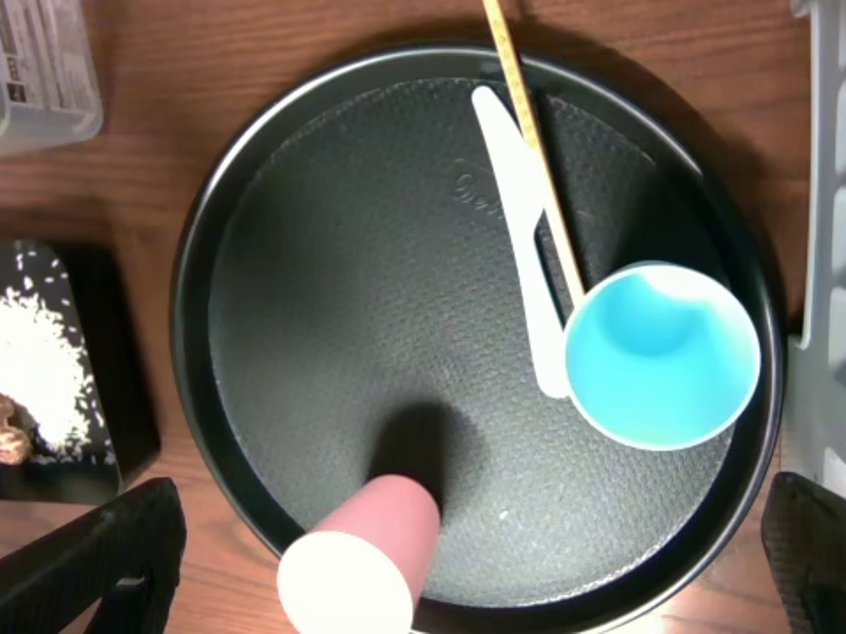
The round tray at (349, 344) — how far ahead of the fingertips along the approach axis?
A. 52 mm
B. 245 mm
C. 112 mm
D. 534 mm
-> B. 245 mm
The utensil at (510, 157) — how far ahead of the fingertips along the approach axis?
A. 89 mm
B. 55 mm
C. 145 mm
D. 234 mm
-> D. 234 mm
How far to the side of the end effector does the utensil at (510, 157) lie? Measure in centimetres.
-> 1.8 cm to the right
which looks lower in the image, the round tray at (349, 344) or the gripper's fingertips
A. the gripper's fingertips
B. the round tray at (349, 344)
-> A. the gripper's fingertips
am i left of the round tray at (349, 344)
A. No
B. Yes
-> A. No
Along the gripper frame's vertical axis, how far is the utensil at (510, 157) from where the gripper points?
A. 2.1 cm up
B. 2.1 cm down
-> A. 2.1 cm up
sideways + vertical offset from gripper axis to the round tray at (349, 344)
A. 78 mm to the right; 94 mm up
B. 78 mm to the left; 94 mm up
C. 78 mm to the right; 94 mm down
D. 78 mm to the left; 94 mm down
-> D. 78 mm to the left; 94 mm down
